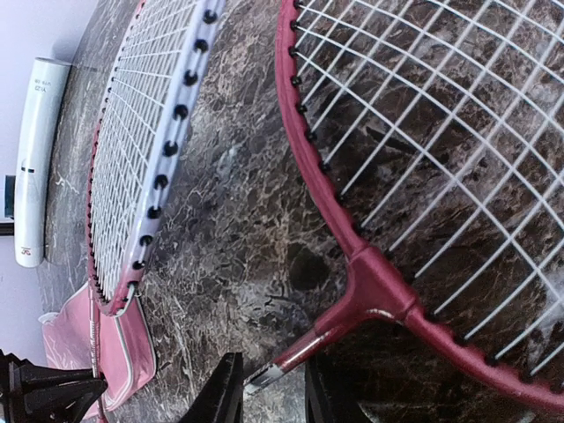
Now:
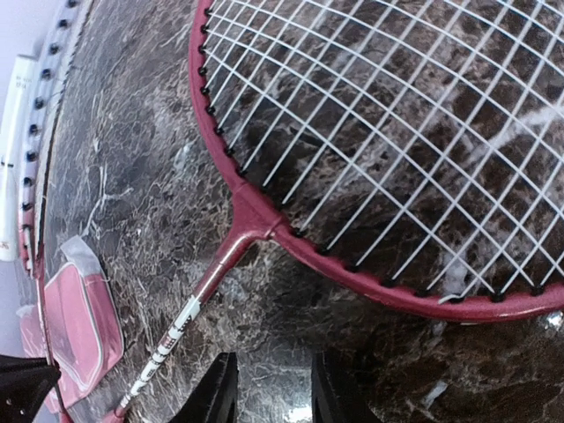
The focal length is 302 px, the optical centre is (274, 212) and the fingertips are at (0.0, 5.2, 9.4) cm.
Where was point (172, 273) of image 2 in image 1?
[217, 294]
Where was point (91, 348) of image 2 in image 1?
[120, 366]
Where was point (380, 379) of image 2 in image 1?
[464, 412]
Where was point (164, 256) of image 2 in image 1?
[206, 273]
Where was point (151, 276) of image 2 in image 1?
[190, 295]
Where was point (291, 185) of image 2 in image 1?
[372, 198]
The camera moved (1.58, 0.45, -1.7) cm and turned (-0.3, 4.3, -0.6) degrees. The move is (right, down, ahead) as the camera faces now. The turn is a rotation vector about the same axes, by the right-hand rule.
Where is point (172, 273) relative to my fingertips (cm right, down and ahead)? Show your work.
Match in image 1: (217, 294)
Lens distortion: too large to triangulate
Depth ≈ 14.3 cm
Right of the camera ≈ -5.0 cm
Down from the camera ≈ 3.1 cm
From the fingertips = (right, down, depth) - fingertips = (-5.0, 3.1, 14.3) - (0.0, 5.2, 9.4) = (-5.0, -2.1, 4.9) cm
Between the fingers? no
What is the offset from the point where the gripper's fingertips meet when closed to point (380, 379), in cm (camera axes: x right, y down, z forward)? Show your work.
Match in image 1: (464, 412)
Lens distortion: too large to triangulate
Depth ≈ 8.4 cm
Right of the camera ≈ 3.4 cm
Down from the camera ≈ 5.4 cm
From the fingertips = (right, down, depth) - fingertips = (3.4, 5.4, 8.4) - (0.0, 5.2, 9.4) = (3.4, 0.2, -1.0) cm
Between the fingers? maybe
